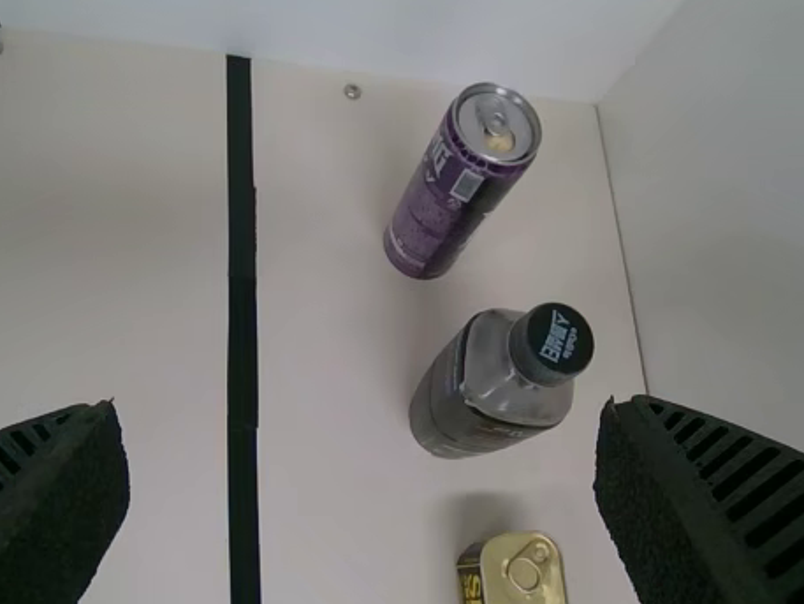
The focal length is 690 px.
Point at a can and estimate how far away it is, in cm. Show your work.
Position in the image: (486, 141)
Opposite edges: (420, 161), (498, 202)
Size in pixels = sqrt((498 - 420)**2 + (202 - 161)**2) = 88 px
Actual size ~ 5.4 cm
Distance = focal length * actual size / size in pixels = 690 * 5.4 / 88 = 42.3 cm
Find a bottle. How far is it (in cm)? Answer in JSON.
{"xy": [498, 388], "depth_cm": 36.3}
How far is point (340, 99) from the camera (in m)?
0.55
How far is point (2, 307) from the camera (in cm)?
42.8
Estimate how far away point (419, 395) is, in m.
0.46
